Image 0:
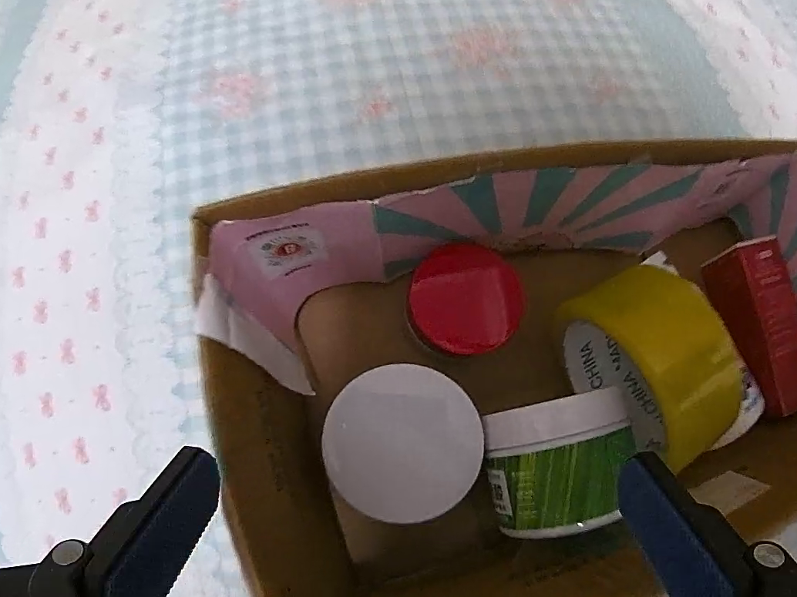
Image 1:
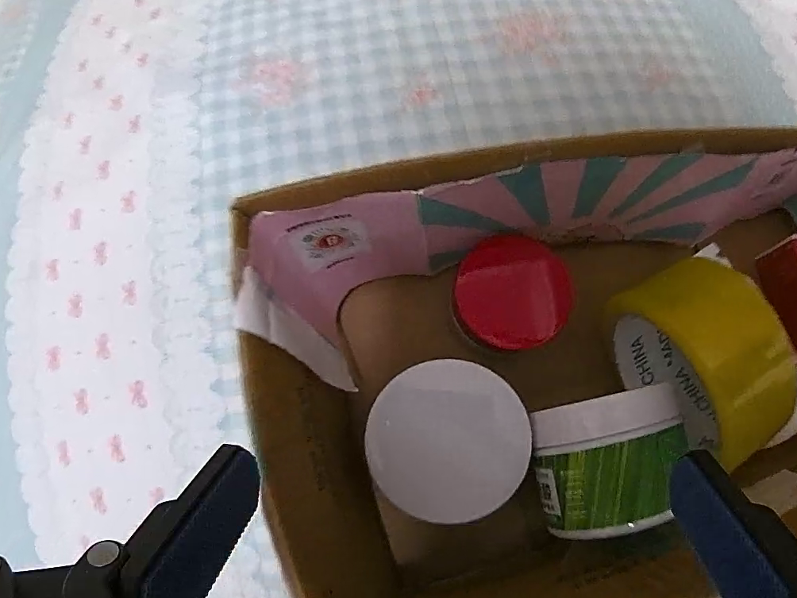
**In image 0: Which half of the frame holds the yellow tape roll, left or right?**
Right.

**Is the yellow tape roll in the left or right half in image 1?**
Right.

